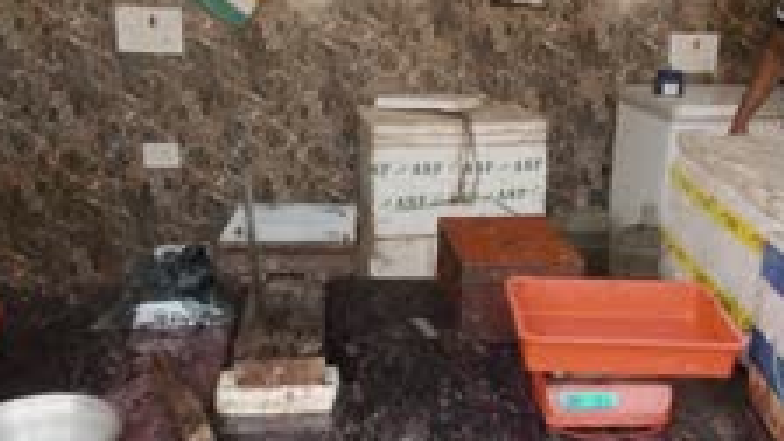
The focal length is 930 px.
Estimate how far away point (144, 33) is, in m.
3.625
